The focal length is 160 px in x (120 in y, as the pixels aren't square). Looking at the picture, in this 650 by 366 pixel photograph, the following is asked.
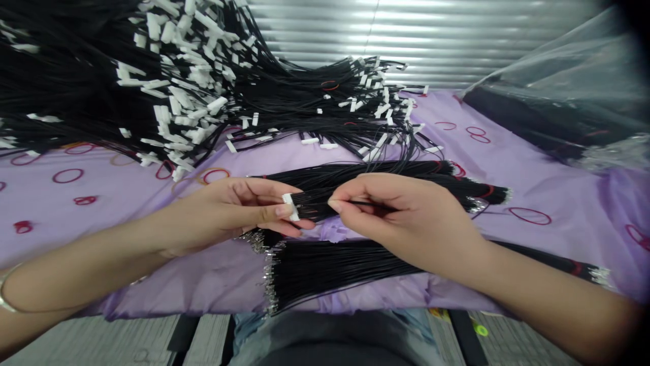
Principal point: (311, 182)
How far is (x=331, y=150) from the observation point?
0.285 meters

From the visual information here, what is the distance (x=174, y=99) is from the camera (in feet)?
0.748

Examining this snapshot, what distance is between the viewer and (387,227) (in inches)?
4.11

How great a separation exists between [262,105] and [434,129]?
351mm

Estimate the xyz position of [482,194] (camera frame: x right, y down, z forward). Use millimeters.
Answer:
(211, 20, 198)

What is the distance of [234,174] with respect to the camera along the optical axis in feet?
0.797

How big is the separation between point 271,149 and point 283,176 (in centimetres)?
10.3

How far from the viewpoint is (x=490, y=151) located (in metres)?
0.279

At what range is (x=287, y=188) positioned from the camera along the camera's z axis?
0.145m

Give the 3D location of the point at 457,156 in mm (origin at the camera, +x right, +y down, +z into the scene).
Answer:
(255, -61, 281)

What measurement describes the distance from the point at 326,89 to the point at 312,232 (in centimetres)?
36.9

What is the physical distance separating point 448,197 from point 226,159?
285 mm

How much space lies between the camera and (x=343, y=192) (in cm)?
12.3

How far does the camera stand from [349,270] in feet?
0.515

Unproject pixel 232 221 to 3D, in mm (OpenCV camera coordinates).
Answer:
(-56, 37, 113)

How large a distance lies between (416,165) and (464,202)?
8.4 cm

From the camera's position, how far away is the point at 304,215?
0.474 ft
